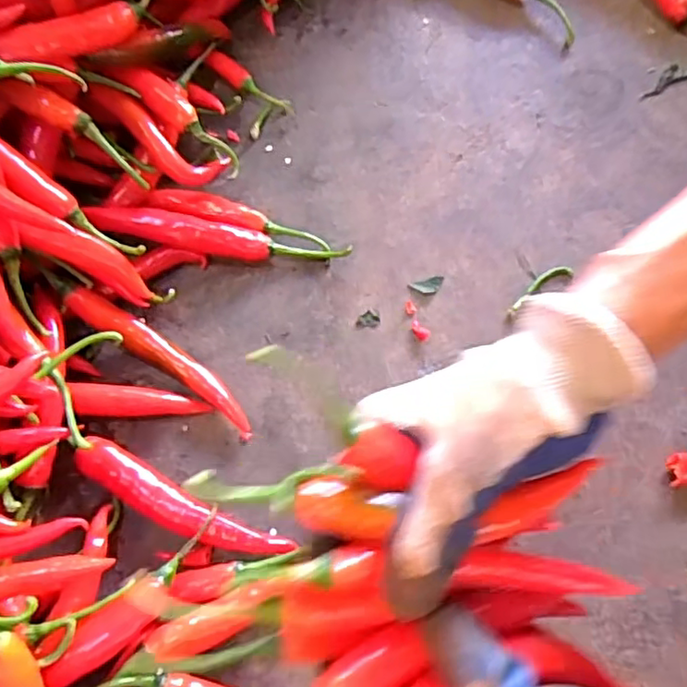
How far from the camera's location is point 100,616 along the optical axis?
1.006 ft

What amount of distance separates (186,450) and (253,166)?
0.194 metres

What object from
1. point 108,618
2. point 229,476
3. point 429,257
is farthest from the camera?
point 429,257

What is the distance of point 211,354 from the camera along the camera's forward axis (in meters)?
0.386

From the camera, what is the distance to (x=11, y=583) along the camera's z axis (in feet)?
0.920

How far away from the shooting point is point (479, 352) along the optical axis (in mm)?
265

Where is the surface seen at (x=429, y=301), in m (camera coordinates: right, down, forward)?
(0.055, -0.027, 0.401)

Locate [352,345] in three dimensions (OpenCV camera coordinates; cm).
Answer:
(0.5, 0.1, 39.0)

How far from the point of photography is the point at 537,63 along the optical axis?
1.475ft

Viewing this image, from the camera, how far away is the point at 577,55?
452mm

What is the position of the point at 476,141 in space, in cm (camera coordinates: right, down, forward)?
(9.2, -14.0, 43.5)

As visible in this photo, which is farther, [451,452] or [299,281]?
[299,281]

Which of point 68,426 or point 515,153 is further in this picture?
point 515,153

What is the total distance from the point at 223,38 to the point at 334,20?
0.082m

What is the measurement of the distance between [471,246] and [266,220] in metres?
0.135

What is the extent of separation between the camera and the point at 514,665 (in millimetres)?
218

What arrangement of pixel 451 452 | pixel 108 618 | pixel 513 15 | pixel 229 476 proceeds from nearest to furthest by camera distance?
pixel 451 452 < pixel 108 618 < pixel 229 476 < pixel 513 15

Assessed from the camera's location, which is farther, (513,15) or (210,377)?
(513,15)

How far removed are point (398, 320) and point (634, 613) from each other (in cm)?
21.2

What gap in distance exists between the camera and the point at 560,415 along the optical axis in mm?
228

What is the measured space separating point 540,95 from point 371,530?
0.344m

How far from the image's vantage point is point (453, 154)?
429mm

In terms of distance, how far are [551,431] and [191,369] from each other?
22.1cm
